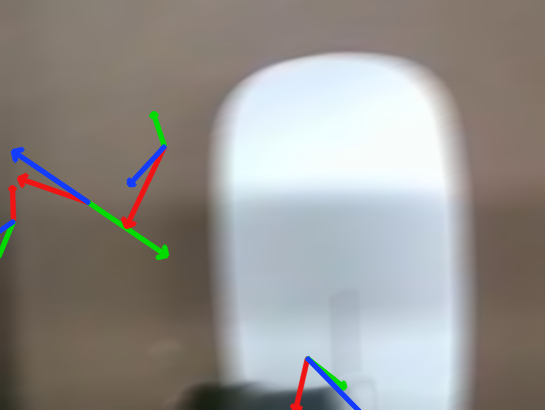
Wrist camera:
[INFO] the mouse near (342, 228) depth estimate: 17 centimetres
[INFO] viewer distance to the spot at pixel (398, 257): 17 centimetres
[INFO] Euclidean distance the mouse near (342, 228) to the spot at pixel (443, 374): 5 centimetres
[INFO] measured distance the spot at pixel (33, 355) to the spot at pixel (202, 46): 10 centimetres
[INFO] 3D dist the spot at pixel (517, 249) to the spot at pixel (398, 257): 4 centimetres
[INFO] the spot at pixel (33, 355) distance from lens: 19 centimetres
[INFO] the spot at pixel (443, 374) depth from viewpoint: 17 centimetres
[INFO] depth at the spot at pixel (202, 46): 18 centimetres
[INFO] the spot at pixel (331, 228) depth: 17 centimetres
